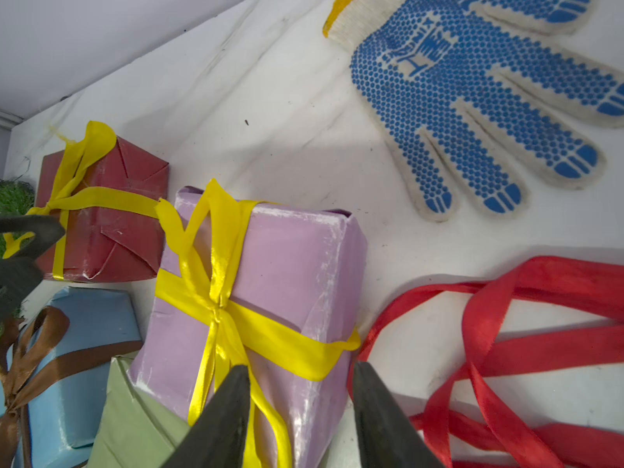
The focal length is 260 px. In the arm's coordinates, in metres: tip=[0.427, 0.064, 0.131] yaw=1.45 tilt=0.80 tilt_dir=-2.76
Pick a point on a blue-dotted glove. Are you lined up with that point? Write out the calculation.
Blue-dotted glove: pixel (474, 101)
Spot straight below the gripper: (340, 351)
Error right in the picture ≈ 0.084 m
Error up in the picture ≈ 0.149 m
Picture right, in the arm's axes = (cos(yaw), sin(yaw)) = (cos(1.45), sin(1.45)) = (0.121, 0.993)
Picture up, in the arm's axes = (-sin(yaw), cos(yaw)) = (-0.993, 0.121)
Move = error right · picture right + error up · picture up = 0.084 · (0.121, 0.993) + 0.149 · (-0.993, 0.121) = (-0.138, 0.101) m
Goal = tip + move = (0.427, 0.064) + (-0.138, 0.101) = (0.289, 0.165) m
Distance to move = √((-0.138)² + 0.101²) = 0.171 m
Lined up (within 0.02 m)? 0.171 ≥ 0.02, so no
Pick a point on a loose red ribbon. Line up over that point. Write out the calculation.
Loose red ribbon: pixel (596, 279)
Spot straight below the gripper: (340, 351)
Error right in the picture ≈ 0.126 m
Error up in the picture ≈ 0.035 m
Picture right, in the arm's axes = (cos(yaw), sin(yaw)) = (cos(1.45), sin(1.45)) = (0.121, 0.993)
Picture up, in the arm's axes = (-sin(yaw), cos(yaw)) = (-0.993, 0.121)
Move = error right · picture right + error up · picture up = 0.126 · (0.121, 0.993) + 0.035 · (-0.993, 0.121) = (-0.020, 0.129) m
Goal = tip + move = (0.427, 0.064) + (-0.020, 0.129) = (0.407, 0.193) m
Distance to move = √((-0.020)² + 0.129²) = 0.131 m
Lined up already (within 0.02 m)? 0.131 ≥ 0.02, so no
